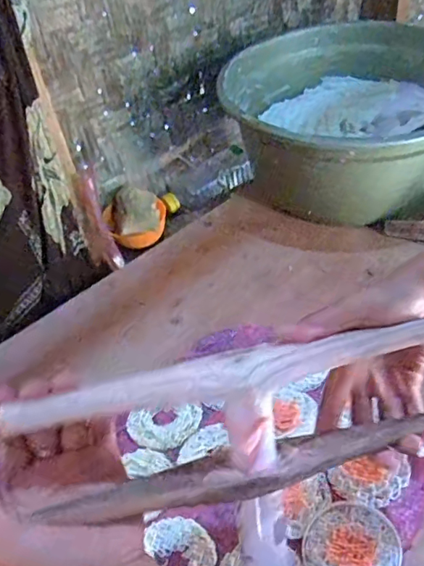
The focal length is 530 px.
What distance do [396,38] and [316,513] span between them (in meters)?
0.824

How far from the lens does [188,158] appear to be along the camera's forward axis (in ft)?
3.423

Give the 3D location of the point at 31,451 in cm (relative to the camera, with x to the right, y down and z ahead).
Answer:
(-11.5, 11.0, 35.1)

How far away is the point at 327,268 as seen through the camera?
2.411 ft

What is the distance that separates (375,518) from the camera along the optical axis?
47.0 cm

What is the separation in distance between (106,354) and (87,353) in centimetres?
2.2

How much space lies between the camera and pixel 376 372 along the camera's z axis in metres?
0.399

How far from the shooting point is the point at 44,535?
1.040ft

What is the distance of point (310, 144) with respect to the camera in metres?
0.698

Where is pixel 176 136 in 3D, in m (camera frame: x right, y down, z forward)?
(-0.060, -0.272, 1.020)

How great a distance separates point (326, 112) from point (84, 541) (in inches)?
31.24

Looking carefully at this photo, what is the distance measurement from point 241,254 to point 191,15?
0.435 metres

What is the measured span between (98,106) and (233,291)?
0.388 m

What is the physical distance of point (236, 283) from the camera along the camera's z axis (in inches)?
29.89

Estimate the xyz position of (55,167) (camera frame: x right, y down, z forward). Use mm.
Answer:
(-197, -147, 716)

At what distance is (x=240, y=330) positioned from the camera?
67.9cm

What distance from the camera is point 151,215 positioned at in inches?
36.75
